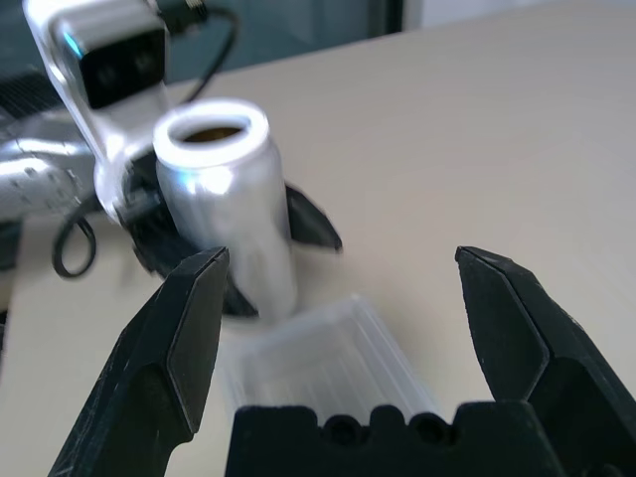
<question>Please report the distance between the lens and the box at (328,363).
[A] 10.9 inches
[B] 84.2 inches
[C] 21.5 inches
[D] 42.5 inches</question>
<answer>A</answer>
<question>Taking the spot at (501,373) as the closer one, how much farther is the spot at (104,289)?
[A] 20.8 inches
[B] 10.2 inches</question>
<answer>B</answer>
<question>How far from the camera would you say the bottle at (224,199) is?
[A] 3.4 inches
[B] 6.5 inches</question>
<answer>B</answer>
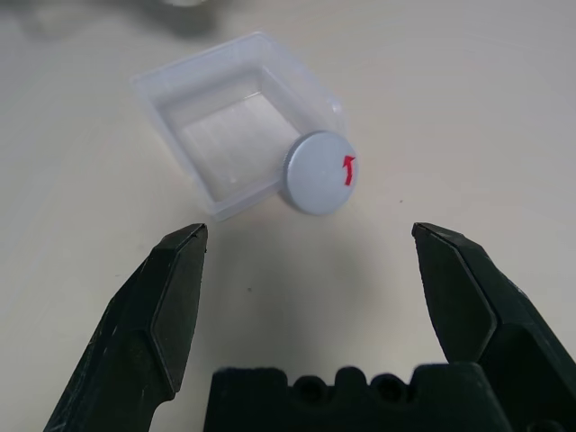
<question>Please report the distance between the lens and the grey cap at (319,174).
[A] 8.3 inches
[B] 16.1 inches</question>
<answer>A</answer>
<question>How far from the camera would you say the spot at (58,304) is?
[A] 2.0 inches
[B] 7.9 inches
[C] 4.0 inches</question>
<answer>B</answer>
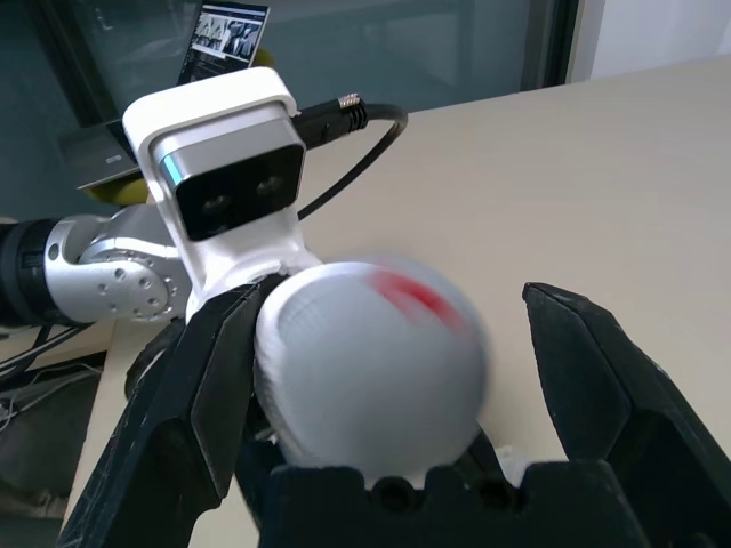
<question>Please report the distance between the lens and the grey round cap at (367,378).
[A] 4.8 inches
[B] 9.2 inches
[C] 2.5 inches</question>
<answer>A</answer>
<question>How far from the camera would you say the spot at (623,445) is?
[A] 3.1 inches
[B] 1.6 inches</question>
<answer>A</answer>
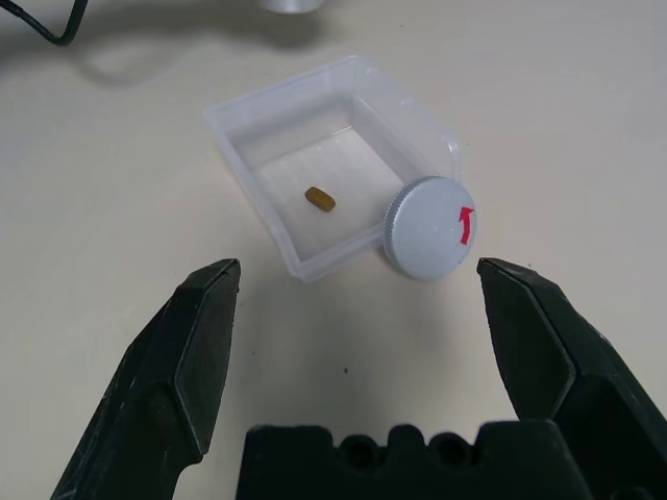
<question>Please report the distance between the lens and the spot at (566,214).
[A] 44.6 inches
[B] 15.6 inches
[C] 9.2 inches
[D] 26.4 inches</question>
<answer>C</answer>
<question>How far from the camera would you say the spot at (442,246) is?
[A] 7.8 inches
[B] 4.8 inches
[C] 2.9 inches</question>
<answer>A</answer>
